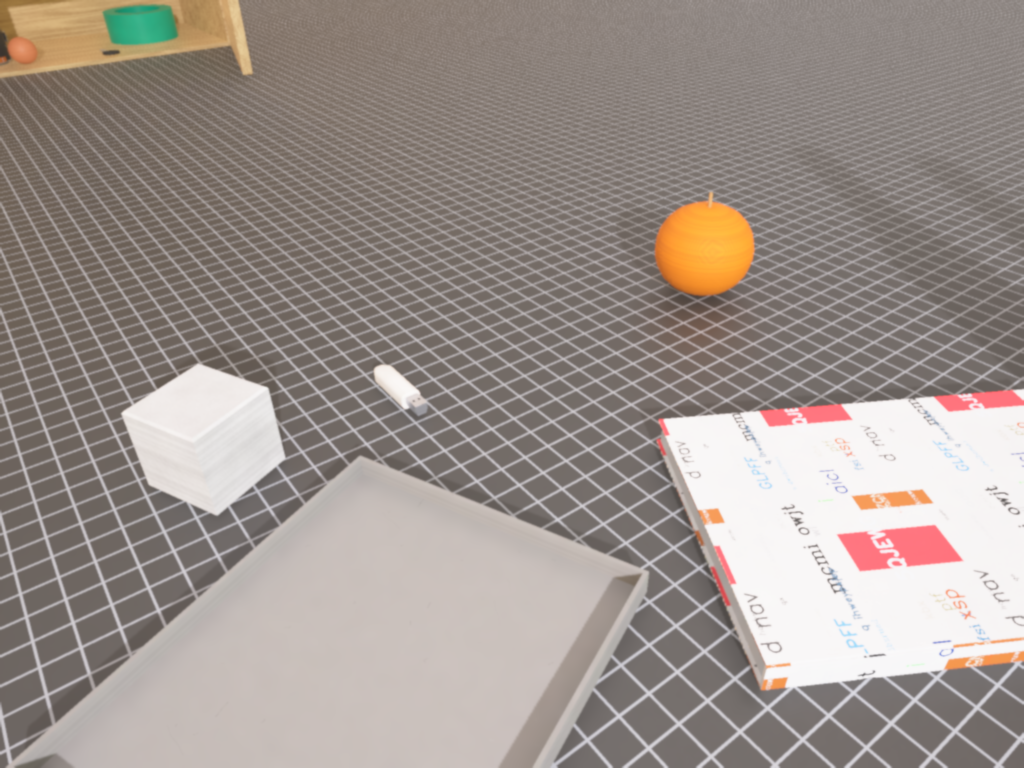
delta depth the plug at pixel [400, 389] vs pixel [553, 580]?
111 millimetres
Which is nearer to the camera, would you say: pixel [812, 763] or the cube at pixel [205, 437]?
pixel [812, 763]
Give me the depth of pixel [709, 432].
406 millimetres
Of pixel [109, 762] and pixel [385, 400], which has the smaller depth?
pixel [109, 762]
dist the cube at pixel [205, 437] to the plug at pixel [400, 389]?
123 millimetres
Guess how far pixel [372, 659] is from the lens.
309 millimetres
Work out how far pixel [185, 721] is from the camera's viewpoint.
288 millimetres
